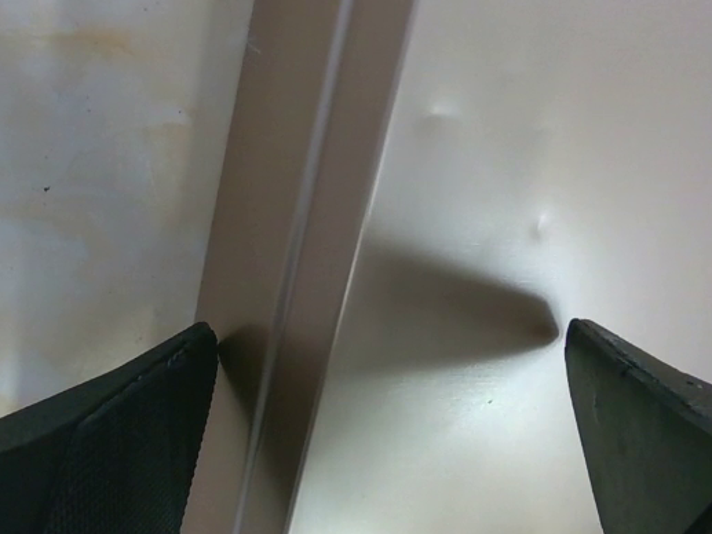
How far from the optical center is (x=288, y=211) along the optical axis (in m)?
0.129

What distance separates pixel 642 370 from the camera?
10.6 cm

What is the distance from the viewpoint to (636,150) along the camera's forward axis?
0.482ft

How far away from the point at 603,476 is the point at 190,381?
89mm

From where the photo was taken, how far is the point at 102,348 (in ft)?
0.536

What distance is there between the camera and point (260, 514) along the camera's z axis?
0.133m

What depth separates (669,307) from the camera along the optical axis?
0.176 meters

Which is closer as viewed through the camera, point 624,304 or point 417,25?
point 417,25

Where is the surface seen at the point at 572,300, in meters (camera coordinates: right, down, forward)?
(0.056, 0.009, 0.150)

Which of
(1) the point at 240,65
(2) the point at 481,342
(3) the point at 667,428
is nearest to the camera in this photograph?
(3) the point at 667,428

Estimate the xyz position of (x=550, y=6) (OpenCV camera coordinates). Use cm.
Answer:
(4.0, -5.4, 12.0)

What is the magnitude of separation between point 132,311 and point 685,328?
168mm

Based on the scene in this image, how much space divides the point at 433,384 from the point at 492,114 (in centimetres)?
6.0

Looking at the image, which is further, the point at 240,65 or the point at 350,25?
the point at 240,65

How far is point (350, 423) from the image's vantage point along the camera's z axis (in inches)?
4.94

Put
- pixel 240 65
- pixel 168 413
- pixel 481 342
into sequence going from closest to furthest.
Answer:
pixel 168 413
pixel 481 342
pixel 240 65

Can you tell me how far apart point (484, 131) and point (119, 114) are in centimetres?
9.0

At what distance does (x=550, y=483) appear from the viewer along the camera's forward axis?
0.553 feet

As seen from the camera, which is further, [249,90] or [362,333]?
[249,90]

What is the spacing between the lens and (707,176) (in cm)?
16.7

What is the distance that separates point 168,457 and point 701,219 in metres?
0.159

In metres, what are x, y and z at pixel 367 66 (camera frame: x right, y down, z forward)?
(0.002, -0.039, 0.114)

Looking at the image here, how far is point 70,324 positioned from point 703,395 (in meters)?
0.145
